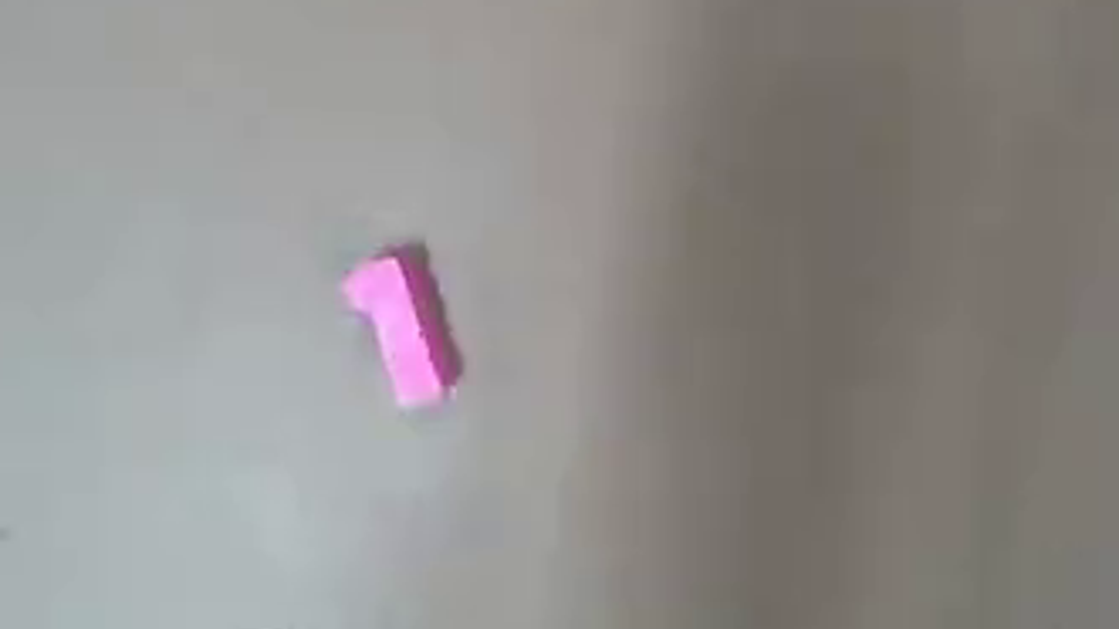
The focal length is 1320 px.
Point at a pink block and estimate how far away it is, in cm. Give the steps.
Location: (397, 292)
Edge pixels: (377, 258), (445, 394)
Size in the image = sqrt((445 - 377)^2 + (394 - 258)^2) = 152 px
True size: about 3.8 cm
Depth = focal length * true size / size in the image = 1320 * 3.8 / 152 = 33.0 cm
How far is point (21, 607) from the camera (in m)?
0.348
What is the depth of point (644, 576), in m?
0.350
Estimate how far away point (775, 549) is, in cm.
35.0
